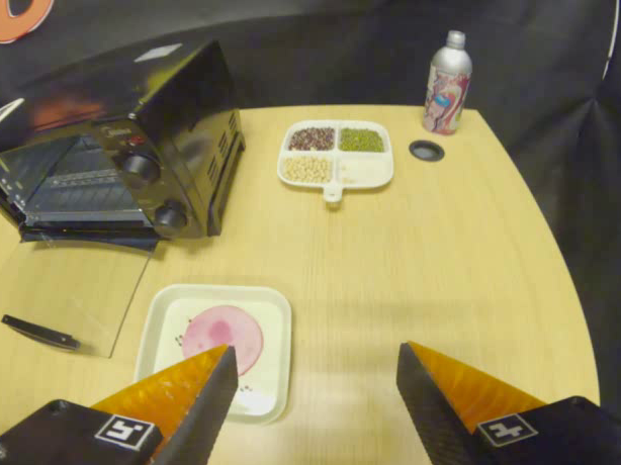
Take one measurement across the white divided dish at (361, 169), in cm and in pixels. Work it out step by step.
True size ≈ 16.6 cm
Edge pixels: (278, 161), (392, 161)
Size in pixels = 392 − 278 = 114 px
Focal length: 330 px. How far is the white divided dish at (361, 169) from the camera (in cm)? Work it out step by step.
Distance from the camera = focal length × true size ÷ size in pixels = 330 × 16.6 ÷ 114 = 48.1 cm
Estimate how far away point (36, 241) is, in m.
0.39
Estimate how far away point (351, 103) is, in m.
0.69
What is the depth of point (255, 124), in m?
0.58
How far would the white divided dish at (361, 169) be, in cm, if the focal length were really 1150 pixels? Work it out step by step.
Distance from the camera = focal length × true size ÷ size in pixels = 1150 × 16.6 ÷ 114 = 167.5 cm
